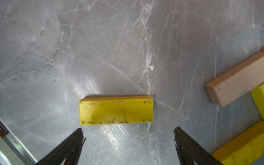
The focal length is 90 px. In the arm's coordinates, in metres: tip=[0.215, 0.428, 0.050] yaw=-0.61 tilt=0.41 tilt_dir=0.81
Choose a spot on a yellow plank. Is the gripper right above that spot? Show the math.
Yellow plank: at (115, 110)
Going straight down, the gripper lands at: (128, 123)
Gap right in the picture ≈ -0.015 m
Gap up in the picture ≈ 0.015 m
Picture right, in the arm's axes = (cos(yaw), sin(yaw)) = (cos(-0.61), sin(-0.61)) = (0.820, -0.573)
Picture up, in the arm's axes = (-sin(yaw), cos(yaw)) = (0.573, 0.820)
Move = gap right × picture right + gap up × picture up = -0.015 × (0.820, -0.573) + 0.015 × (0.573, 0.820) = (-0.004, 0.021) m
New position = tip + move = (0.215, 0.428) + (-0.004, 0.021) = (0.211, 0.449) m
Length of the move = √((-0.004)² + 0.021²) = 0.021 m
Lined up (within 0.02 m)? 0.021 ≥ 0.02, so no
